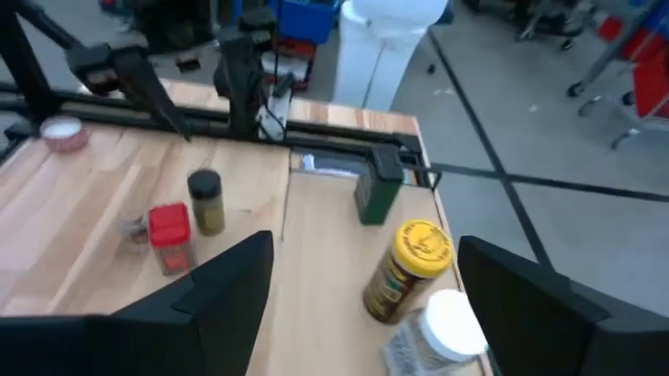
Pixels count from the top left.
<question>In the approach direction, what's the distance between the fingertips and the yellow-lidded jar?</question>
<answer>12.3 cm.</answer>
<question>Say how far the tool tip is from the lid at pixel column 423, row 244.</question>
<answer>16.7 cm.</answer>
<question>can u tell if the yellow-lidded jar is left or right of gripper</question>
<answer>Right.</answer>
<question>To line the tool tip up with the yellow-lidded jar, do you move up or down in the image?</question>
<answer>Down.</answer>
